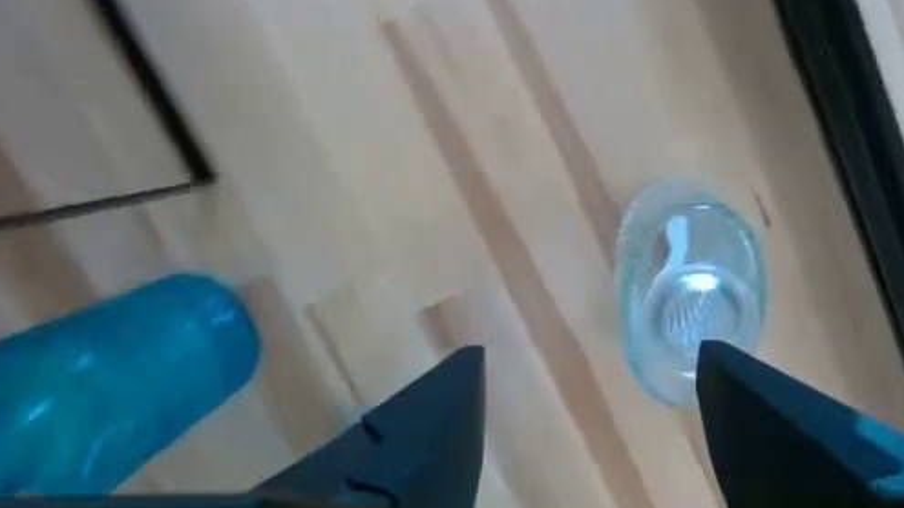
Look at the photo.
### Check: the blue vase at pixel [84, 391] lies to the left of the end effector? Format: JSON
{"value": true}

### how far forward must the claw go to be level with the blue vase at pixel [84, 391]
(Unit: millimetres) Format: JSON
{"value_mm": 69}

### Up or down, in the image from the gripper's camera, to point the fingers at the blue vase at pixel [84, 391]? Format: JSON
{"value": "down"}

